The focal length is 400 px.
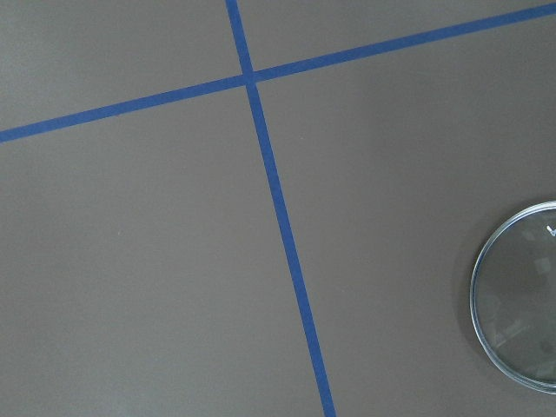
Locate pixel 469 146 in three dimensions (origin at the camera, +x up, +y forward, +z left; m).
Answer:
(0.059, 0.371, -0.176)

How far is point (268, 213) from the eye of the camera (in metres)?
0.369

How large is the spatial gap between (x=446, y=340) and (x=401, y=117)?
8.22 inches

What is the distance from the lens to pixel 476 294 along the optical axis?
0.371m

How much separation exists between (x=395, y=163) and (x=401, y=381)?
0.200 metres

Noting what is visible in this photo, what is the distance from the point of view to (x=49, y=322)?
36.6cm

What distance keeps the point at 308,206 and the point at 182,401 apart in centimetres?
21.2

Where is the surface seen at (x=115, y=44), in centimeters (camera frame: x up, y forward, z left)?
(15.1, 36.7, 14.8)

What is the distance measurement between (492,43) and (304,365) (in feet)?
1.126

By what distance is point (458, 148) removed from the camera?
14.61 inches

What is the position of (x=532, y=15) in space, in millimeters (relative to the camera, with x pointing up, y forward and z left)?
(181, 372, -236)

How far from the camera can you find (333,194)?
0.369 metres

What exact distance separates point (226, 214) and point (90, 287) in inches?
5.50

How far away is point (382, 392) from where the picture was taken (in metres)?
0.370

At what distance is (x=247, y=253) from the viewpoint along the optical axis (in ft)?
1.209

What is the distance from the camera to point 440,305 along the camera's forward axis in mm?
371

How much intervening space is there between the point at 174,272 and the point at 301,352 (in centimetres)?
13.7

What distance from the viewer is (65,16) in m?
0.366
